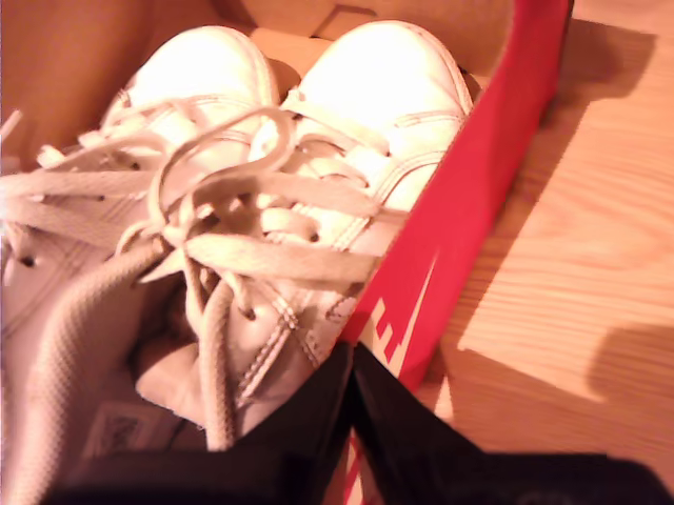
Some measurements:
[request] Tell me how far into the scene the surface at column 471, row 295 sits, measured from the camera.
(1) 36 cm
(2) 21 cm
[reply] (2)
[request] Tell me how far into the scene the surface at column 305, row 451 sits, measured from the camera.
(1) 16 cm
(2) 8 cm
[reply] (2)
[request] Tell me how far into the scene the surface at column 654, row 198 sits, measured from the camera.
(1) 10 cm
(2) 20 cm
[reply] (2)
